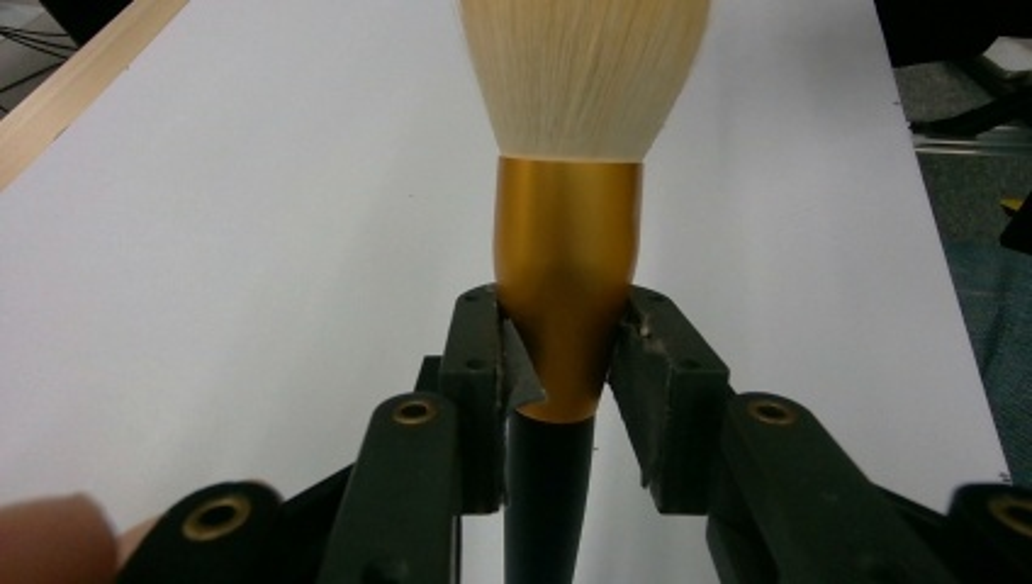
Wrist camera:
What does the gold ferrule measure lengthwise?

Estimated 42 millimeters.

